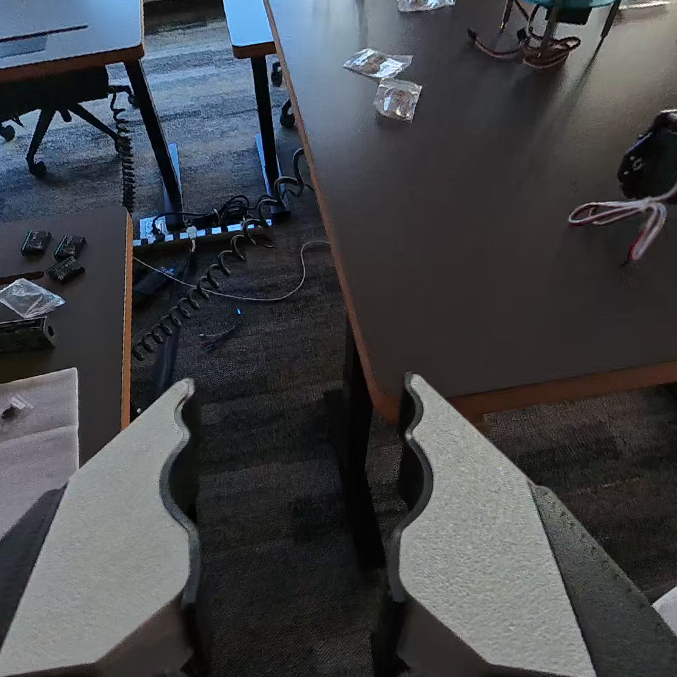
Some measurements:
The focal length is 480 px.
(1) What's the camera depth reading for point column 463, row 7 in millimeters? Tell me briefly.
Solution: Close to 637 mm.
(2) What's nearer the camera in this picture, point column 487, row 453 or point column 561, row 209? Tell me briefly.
Solution: Point column 487, row 453, by the look of it.
(3) Next, the distance between point column 463, row 7 and point column 561, row 209. Measure in millimeters. Tell me briefly.
Solution: Estimated: 344 mm.
(4) I'd like the distance from the camera to point column 473, row 175. Measure in millimeters. Tell me briefly.
Solution: Roughly 449 mm from the viewpoint.
(5) Tell me if point column 244, row 164 is nearer to the camera than 5200 mm. Yes or no?
Solution: yes
(6) Tell me how far into the scene point column 473, row 248 sits, measured from the camera. Measure in millimeters. Tell me briefly.
Solution: It's 396 mm away.
(7) i need the depth for point column 82, row 488
Measure in millimeters. Tell me briefly.
Solution: That's 85 mm.
